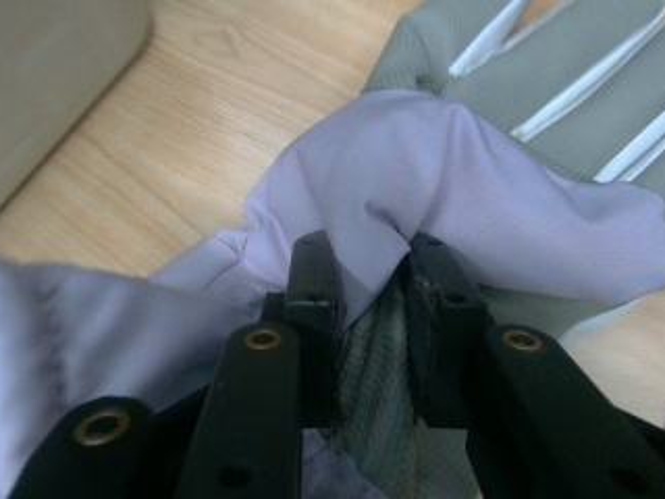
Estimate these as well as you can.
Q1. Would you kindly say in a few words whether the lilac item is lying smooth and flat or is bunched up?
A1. It is bunched up

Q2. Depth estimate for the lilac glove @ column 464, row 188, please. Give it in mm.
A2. 101 mm

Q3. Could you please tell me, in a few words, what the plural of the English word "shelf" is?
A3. The plural is "shelves"

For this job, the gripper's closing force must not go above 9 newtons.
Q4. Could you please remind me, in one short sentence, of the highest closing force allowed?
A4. The highest closing force allowed is 9 newtons.

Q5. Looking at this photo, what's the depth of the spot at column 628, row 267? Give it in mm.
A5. 106 mm

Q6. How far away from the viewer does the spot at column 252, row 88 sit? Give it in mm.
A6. 175 mm

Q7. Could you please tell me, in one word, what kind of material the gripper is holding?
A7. Fabric

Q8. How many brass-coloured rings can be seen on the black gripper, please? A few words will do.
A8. Three brass-coloured rings

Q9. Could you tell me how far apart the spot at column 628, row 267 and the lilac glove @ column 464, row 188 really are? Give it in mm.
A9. 44 mm

